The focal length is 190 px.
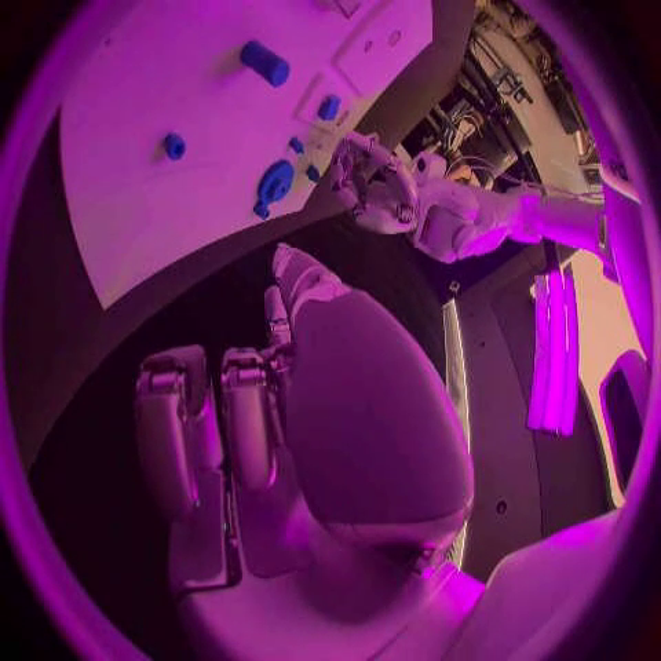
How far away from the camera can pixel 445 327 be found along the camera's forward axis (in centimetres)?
222.5

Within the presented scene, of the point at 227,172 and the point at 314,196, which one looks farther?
the point at 314,196

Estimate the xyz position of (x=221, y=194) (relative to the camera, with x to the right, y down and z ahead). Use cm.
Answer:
(-12.0, -12.5, 17.2)

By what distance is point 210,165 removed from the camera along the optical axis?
0.424ft

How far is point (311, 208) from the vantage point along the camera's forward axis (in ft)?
1.530

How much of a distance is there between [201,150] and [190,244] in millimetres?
103

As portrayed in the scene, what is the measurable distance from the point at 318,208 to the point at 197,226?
0.407 meters

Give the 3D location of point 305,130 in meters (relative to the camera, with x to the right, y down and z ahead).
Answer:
(-0.027, -0.211, 0.189)

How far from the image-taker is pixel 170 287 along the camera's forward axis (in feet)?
0.694

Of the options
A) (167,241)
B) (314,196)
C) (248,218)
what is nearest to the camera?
(167,241)

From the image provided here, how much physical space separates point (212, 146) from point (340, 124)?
20.2 centimetres

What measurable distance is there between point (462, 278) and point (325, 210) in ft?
8.809

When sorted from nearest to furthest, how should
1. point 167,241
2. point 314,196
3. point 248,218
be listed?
1. point 167,241
2. point 248,218
3. point 314,196

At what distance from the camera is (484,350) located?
157.8cm

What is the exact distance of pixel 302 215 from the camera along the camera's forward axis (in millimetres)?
452

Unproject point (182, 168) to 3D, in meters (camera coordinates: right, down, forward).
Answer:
(-0.121, -0.110, 0.106)

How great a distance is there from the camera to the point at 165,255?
157 millimetres

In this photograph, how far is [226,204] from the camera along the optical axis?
19.1 centimetres

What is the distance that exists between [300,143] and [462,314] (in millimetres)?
2748

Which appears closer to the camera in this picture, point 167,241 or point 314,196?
point 167,241

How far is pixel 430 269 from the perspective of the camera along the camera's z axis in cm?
232.1

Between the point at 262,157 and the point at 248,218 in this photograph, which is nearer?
the point at 262,157

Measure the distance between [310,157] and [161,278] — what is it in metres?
0.266
